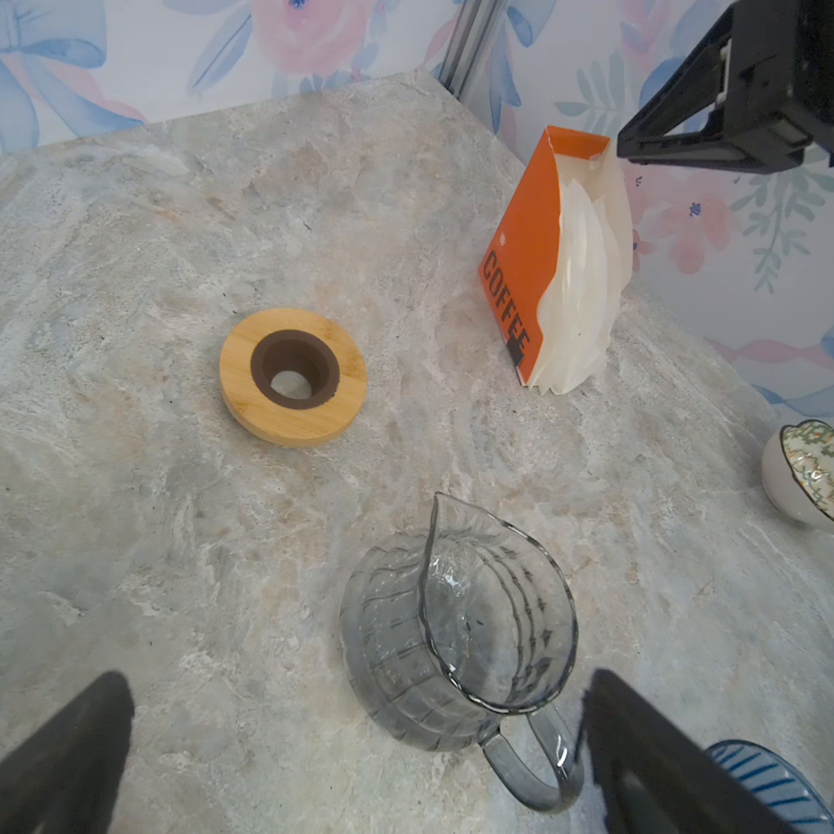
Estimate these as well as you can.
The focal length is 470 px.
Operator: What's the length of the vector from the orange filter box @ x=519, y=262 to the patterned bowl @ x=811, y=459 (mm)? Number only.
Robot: 326
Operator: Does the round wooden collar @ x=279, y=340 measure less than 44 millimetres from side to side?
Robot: no
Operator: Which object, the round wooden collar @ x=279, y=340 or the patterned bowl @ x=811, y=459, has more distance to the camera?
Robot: patterned bowl
